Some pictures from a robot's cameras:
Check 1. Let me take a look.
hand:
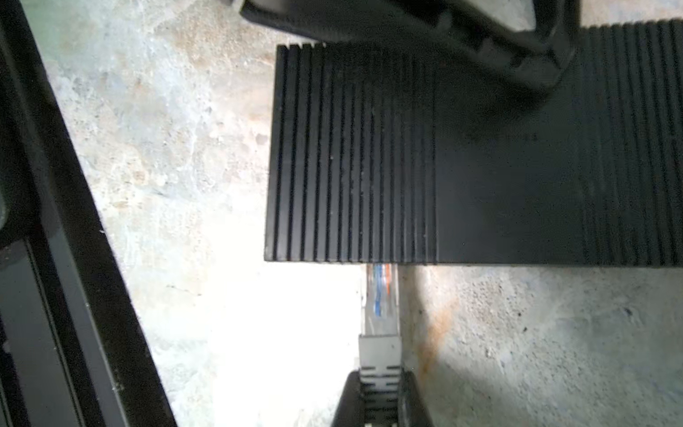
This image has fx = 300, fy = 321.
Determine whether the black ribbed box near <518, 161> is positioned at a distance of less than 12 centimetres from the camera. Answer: Yes.
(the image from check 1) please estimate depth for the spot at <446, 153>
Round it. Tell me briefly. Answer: Around 9 centimetres.
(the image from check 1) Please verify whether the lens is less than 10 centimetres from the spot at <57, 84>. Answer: No.
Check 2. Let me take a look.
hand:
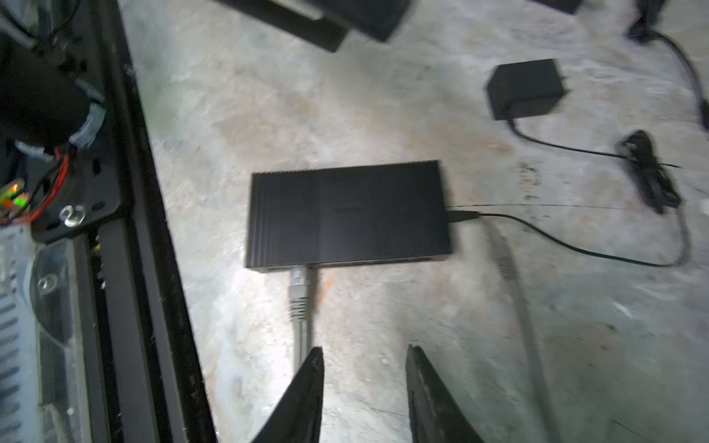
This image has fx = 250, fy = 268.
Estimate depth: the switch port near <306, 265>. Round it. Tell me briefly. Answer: 17 centimetres from the camera.
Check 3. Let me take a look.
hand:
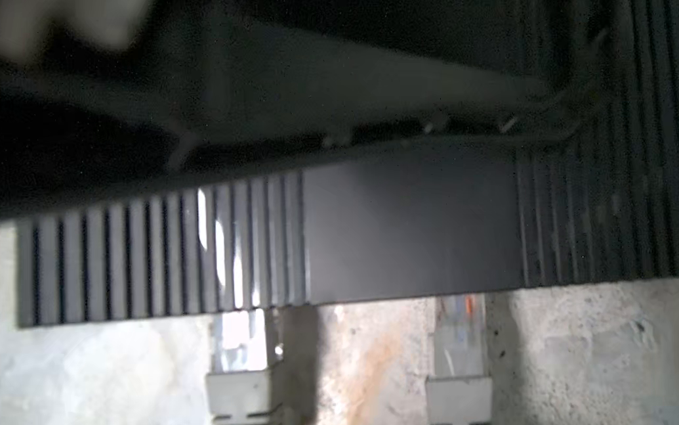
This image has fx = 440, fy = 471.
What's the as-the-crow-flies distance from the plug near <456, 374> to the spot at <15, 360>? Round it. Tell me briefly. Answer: About 11 centimetres apart.
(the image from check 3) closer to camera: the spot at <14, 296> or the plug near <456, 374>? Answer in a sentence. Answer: Pretty sure it's the plug near <456, 374>.
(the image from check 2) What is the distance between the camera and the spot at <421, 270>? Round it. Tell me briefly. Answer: Roughly 19 centimetres.
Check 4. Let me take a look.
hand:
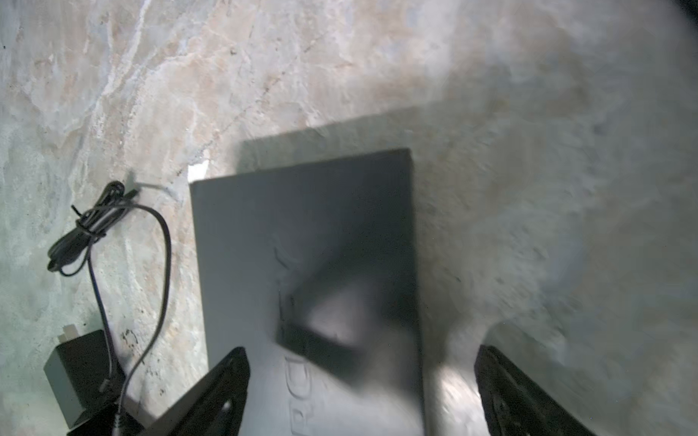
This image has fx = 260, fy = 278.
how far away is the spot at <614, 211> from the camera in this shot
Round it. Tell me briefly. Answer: Somewhere near 8 centimetres.
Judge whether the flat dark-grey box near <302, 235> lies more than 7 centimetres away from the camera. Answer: Yes.
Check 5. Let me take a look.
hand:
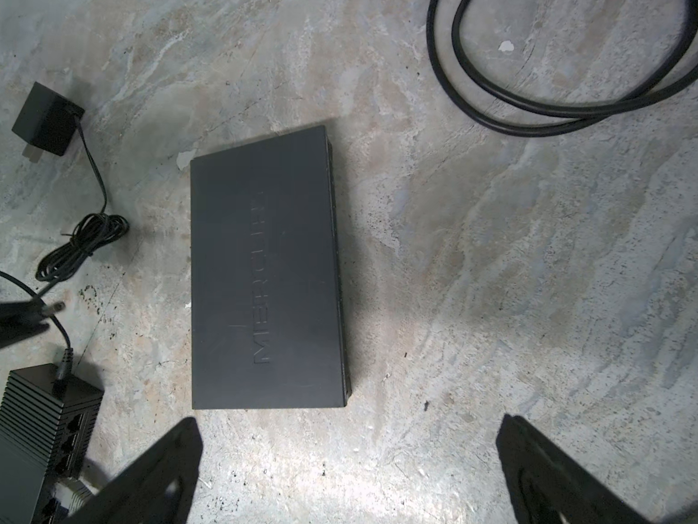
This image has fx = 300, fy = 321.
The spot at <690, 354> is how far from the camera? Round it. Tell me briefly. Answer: Approximately 15 centimetres.
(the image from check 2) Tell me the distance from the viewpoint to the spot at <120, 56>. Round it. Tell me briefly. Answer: Maybe 26 centimetres.
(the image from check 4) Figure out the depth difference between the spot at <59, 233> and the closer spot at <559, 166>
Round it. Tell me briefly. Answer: by 15 centimetres
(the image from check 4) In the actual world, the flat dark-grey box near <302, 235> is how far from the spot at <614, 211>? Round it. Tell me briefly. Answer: 10 centimetres or so.
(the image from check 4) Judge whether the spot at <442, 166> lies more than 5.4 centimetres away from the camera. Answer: Yes.
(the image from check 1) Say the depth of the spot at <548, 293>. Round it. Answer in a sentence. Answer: It's roughly 10 centimetres from the lens.
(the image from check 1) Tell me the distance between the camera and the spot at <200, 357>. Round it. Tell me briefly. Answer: About 12 centimetres.
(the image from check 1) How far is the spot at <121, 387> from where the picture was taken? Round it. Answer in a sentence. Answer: That's 13 centimetres.
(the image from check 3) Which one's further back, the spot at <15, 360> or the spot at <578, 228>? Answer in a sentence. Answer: It's the spot at <15, 360>.
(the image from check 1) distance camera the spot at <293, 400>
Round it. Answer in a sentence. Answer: It's about 11 centimetres away.
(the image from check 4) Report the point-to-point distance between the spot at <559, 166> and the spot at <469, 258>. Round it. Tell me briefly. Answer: Around 4 centimetres, point to point.
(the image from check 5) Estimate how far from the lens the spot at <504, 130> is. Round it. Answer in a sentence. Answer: I'd say 18 centimetres.
